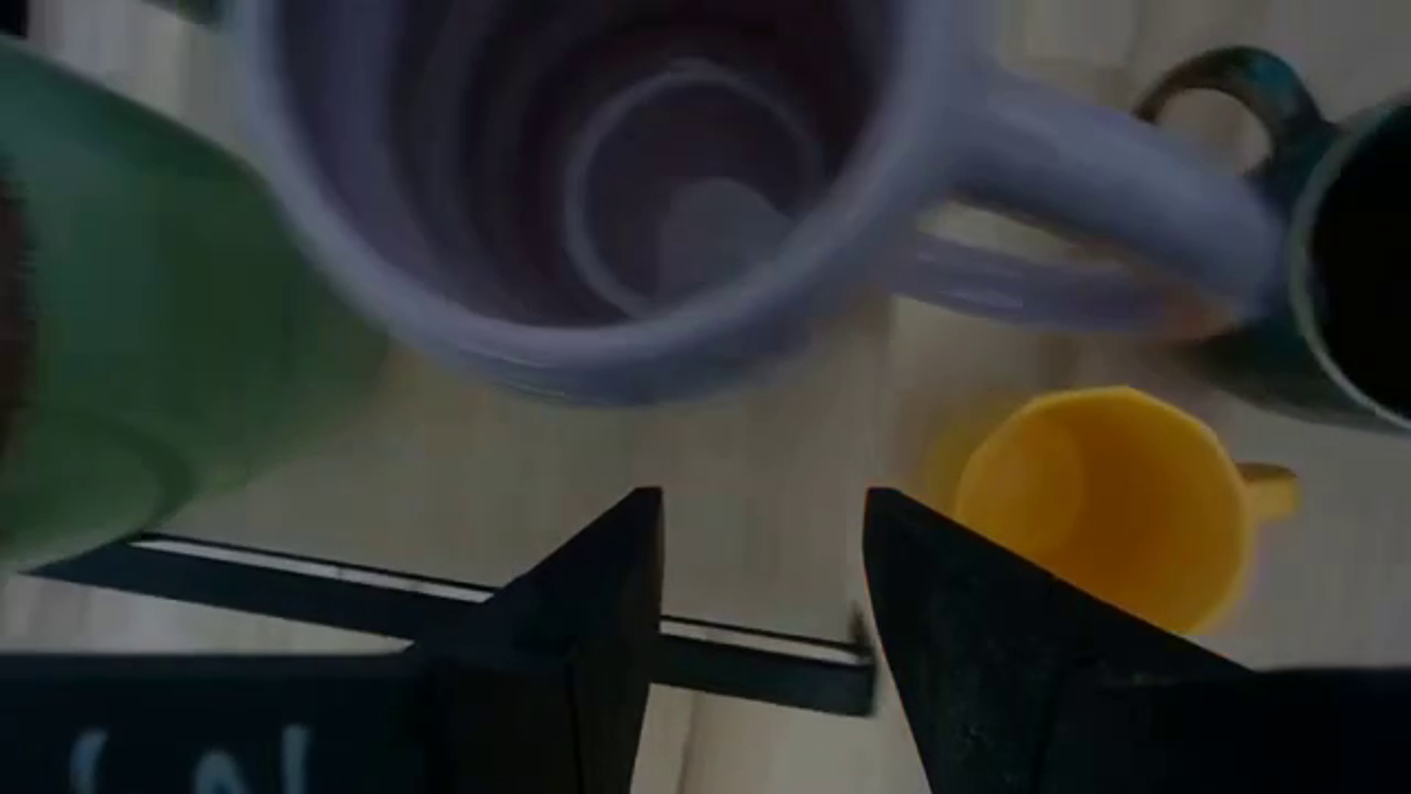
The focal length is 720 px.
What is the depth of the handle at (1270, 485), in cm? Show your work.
Real span: about 1.8 cm
Edges: (1265, 464), (1279, 519)
Span in the image = sqrt((1279 - 1265)^2 + (519 - 464)^2) = 57 px
Distance = focal length * real span / span in the image = 720 * 1.8 / 57 = 22.7 cm
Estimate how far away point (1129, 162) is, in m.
0.076
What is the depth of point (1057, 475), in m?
0.290
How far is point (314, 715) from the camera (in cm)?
3.5
